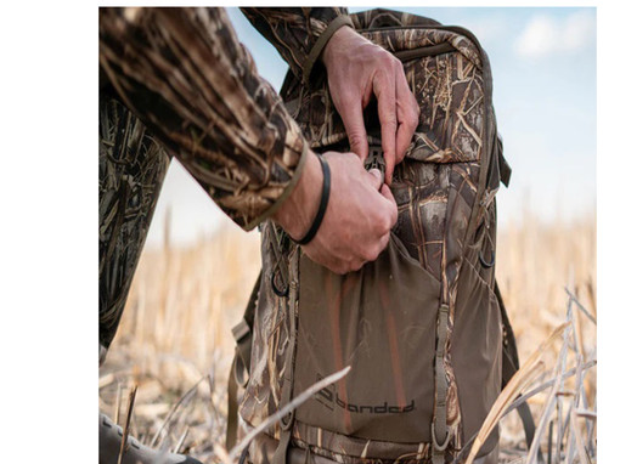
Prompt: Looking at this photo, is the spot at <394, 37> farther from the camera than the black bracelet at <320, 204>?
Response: Yes

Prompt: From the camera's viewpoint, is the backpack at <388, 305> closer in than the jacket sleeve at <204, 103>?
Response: No

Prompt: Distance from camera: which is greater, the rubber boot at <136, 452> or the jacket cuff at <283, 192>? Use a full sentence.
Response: Comparing the jacket cuff at <283, 192> and the rubber boot at <136, 452>, the more distant object is the rubber boot.

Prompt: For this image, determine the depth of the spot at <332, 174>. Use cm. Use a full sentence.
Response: Looking through the camera, the spot at <332, 174> is about 91.9 centimeters away.

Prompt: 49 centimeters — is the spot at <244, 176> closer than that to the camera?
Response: No

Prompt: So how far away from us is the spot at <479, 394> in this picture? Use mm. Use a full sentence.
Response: The z-distance from the camera to the spot at <479, 394> is 1065 millimeters.

